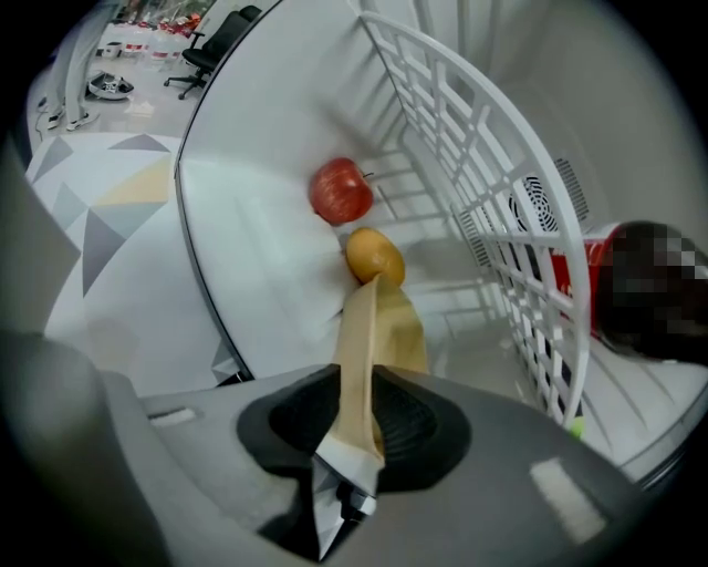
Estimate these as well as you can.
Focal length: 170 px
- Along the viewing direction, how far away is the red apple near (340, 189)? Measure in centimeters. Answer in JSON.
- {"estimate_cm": 17.9}
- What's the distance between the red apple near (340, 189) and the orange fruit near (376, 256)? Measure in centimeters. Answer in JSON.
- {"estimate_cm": 8.9}
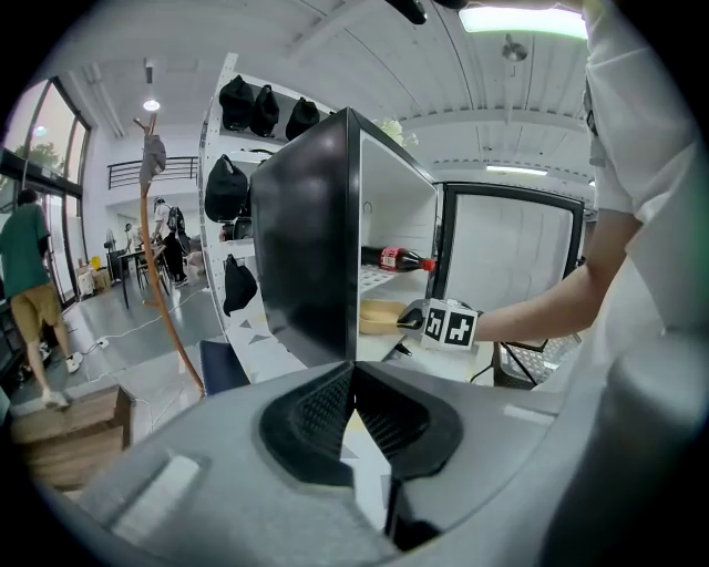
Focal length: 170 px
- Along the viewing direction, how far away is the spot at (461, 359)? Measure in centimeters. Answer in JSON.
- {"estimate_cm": 41.3}
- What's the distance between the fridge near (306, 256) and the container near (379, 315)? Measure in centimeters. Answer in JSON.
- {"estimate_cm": 33.3}
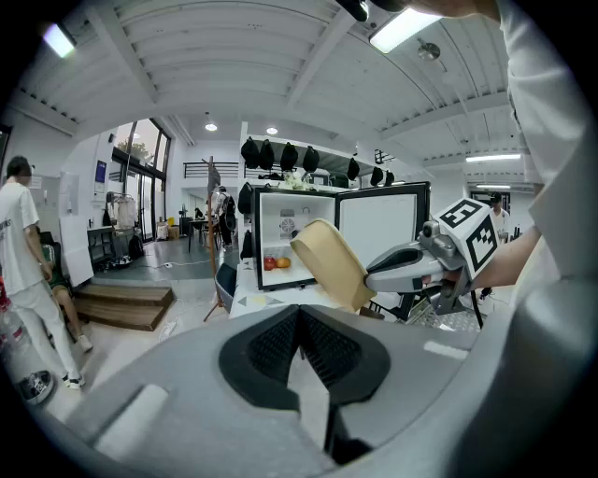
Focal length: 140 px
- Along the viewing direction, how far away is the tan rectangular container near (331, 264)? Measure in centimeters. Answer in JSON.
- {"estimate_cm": 18.2}
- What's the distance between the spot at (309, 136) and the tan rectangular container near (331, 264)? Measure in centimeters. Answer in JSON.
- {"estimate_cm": 545.0}
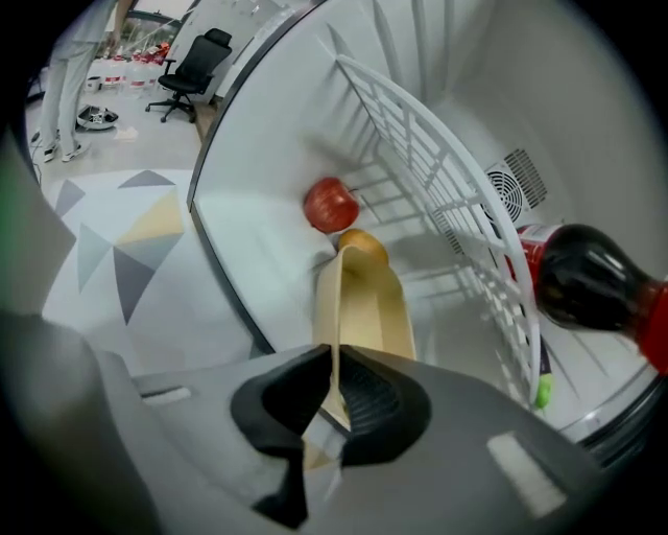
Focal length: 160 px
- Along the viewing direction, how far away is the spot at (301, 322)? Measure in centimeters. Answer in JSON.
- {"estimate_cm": 14.7}
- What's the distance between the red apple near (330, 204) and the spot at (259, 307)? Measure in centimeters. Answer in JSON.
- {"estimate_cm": 15.9}
